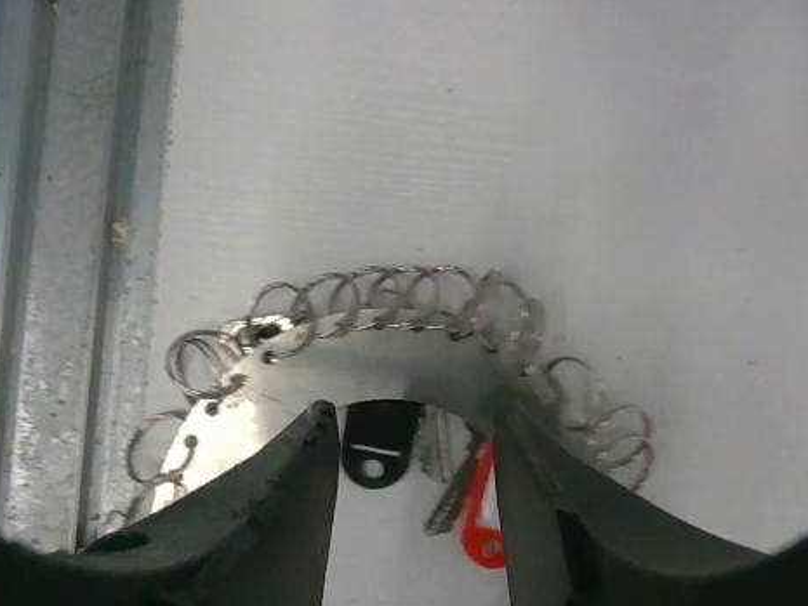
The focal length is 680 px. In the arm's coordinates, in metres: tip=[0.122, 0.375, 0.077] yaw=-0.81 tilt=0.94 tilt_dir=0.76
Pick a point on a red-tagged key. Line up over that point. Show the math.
Red-tagged key: at (483, 544)
Where the gripper would land: (417, 406)
Offset right in the picture: about 0.022 m
Offset up in the picture: about -0.043 m
Picture right, in the arm's axes = (cos(yaw), sin(yaw)) = (cos(-0.81), sin(-0.81)) = (0.689, -0.724)
Picture up, in the arm's axes = (-sin(yaw), cos(yaw)) = (0.724, 0.689)
Move = offset right * picture right + offset up * picture up = 0.022 * (0.689, -0.724) + (-0.043) * (0.724, 0.689) = (-0.016, -0.046) m
Target = tip + move = (0.122, 0.375) + (-0.016, -0.046) = (0.106, 0.329) m
Distance to move = sqrt((-0.016)^2 + (-0.046)^2) = 0.049 m
Lined up to begin with (within 0.02 m)? 0.049 >= 0.02, so no
